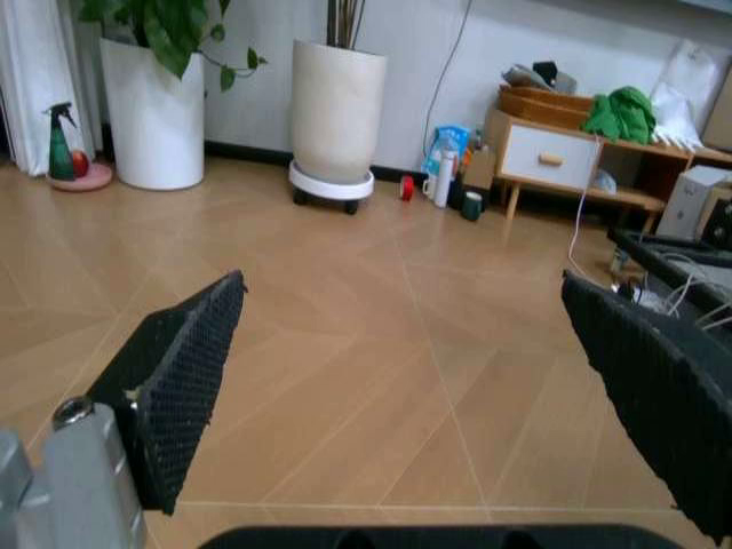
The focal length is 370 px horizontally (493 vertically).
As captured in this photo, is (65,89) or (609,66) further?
(609,66)

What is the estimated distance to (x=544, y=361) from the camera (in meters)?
1.08

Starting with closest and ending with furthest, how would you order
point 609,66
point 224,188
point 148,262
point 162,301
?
point 162,301 → point 148,262 → point 224,188 → point 609,66

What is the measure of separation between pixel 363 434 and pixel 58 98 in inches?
61.54

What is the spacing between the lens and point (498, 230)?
183.0cm

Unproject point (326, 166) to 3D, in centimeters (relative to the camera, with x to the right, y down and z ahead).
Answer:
(-15.2, -35.5, 157.8)

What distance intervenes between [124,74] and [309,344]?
1.12 m

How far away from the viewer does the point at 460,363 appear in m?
1.02

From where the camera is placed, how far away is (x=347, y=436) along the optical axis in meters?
0.77

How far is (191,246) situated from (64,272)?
1.139 ft

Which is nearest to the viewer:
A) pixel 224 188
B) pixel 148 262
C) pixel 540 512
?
pixel 540 512

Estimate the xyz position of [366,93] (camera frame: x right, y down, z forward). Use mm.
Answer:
(19, -565, 1510)

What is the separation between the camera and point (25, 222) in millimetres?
1194

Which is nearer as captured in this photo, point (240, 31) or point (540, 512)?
point (540, 512)

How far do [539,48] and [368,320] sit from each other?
1.68m

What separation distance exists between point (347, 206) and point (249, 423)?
1.06m

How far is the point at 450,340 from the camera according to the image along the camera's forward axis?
1086mm

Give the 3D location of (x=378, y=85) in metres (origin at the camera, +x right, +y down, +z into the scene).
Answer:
(0.067, -0.604, 1.547)

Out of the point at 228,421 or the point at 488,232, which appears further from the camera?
the point at 488,232

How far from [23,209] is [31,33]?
0.50 meters

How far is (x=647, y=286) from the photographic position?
1498 millimetres

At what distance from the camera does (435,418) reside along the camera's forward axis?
85.6cm

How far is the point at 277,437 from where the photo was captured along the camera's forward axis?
2.446 feet
